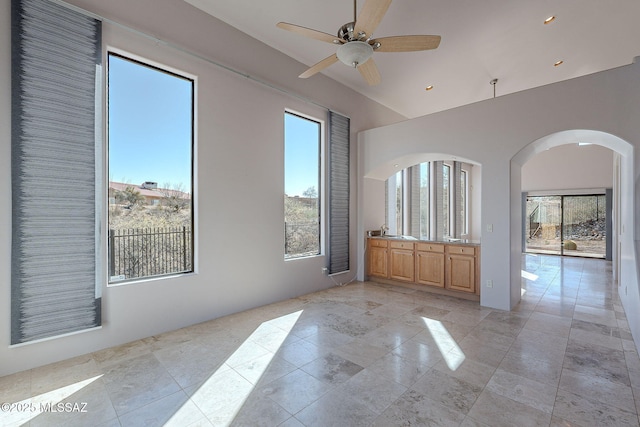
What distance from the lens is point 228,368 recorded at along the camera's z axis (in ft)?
8.44

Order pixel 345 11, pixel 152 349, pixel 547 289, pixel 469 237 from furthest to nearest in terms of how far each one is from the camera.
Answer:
pixel 469 237 → pixel 547 289 → pixel 345 11 → pixel 152 349

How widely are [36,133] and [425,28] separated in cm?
457

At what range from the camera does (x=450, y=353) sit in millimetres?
2852

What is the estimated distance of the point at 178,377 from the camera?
242 cm

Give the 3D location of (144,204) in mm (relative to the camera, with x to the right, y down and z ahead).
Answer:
(-1983, -102, 3281)

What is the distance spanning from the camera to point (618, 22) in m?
4.04

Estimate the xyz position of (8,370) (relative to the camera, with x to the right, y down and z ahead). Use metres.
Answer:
(-2.65, 1.33, 2.47)

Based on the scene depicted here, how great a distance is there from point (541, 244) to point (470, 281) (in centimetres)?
750

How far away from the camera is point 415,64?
497 cm

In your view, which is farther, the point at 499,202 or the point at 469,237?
the point at 469,237

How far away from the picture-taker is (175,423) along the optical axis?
6.21 ft

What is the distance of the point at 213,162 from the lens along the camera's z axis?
3.71 meters

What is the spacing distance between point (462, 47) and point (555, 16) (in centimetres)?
112

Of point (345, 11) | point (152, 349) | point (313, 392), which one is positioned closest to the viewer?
point (313, 392)

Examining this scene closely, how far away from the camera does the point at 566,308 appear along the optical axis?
418 cm

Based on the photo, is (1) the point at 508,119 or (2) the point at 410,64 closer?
(1) the point at 508,119

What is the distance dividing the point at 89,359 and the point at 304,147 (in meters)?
3.91

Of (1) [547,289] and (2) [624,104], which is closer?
(2) [624,104]

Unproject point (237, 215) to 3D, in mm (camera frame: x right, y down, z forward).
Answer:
(-1128, 27, 3971)

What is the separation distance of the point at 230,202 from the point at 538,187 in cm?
994

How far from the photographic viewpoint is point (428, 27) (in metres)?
3.96

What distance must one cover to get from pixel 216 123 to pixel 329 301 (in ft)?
9.94
